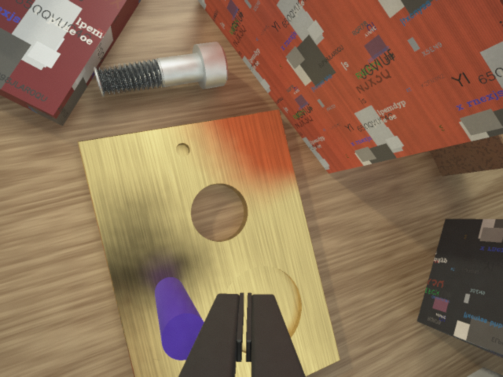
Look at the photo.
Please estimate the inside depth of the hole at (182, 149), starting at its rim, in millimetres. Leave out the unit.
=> 5
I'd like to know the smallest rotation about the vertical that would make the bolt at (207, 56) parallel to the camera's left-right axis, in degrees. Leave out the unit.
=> 17
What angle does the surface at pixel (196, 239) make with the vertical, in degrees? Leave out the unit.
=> 90
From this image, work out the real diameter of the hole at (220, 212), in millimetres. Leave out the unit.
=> 34
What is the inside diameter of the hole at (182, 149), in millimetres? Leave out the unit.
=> 8
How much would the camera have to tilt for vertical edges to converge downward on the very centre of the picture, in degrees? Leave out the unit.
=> 19
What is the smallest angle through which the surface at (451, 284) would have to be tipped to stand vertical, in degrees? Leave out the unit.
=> 0
